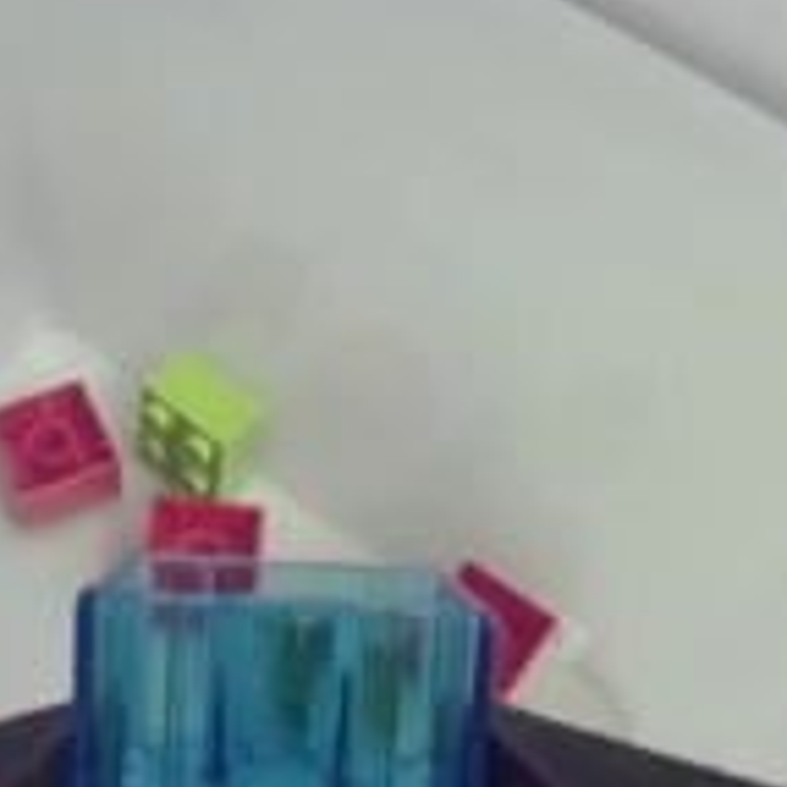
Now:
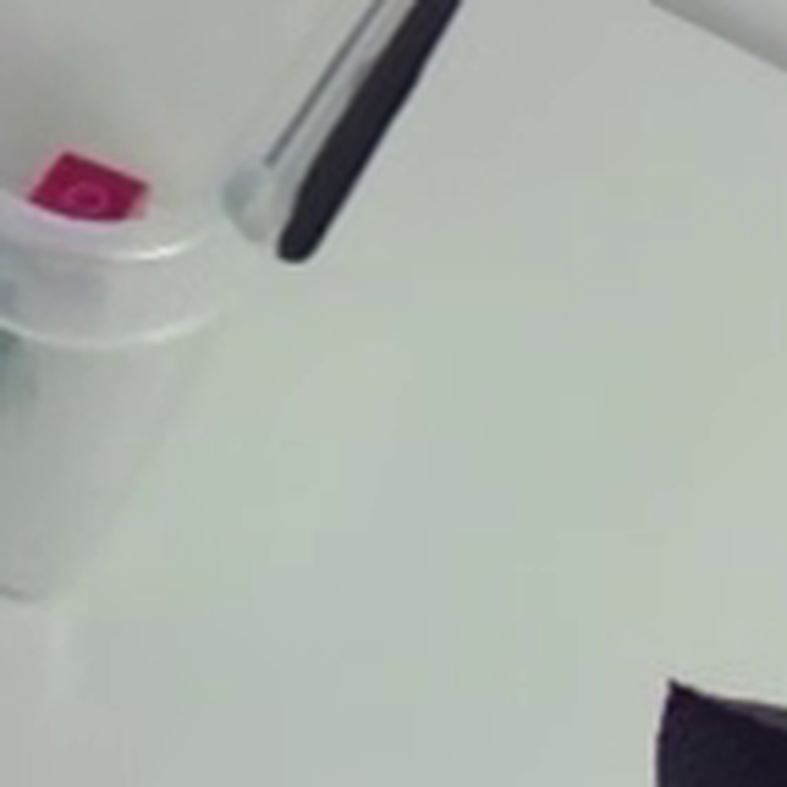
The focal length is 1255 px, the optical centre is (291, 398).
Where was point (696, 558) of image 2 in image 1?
out of view
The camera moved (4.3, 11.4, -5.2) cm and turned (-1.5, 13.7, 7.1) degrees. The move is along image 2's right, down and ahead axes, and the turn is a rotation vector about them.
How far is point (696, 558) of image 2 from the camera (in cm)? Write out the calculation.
Match in image 1: out of view, so can't triangulate
Depth by eye ~ 38.7 cm
